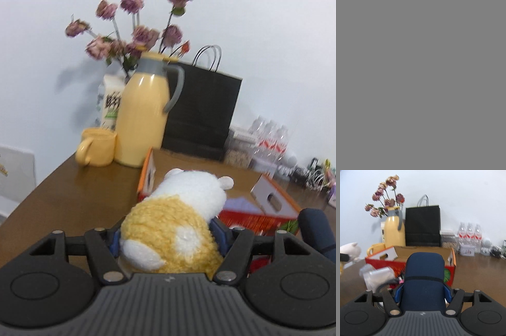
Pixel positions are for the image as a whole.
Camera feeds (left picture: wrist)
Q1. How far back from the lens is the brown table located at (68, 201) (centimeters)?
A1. roughly 31.9cm

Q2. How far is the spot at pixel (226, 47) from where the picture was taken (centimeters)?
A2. roughly 62.2cm

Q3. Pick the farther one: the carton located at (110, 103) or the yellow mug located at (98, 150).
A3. the carton

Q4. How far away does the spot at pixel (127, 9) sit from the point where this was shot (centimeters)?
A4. roughly 37.8cm

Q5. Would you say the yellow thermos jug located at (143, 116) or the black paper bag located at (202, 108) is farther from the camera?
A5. the black paper bag

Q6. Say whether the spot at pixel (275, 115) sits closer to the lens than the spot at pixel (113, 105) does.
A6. no

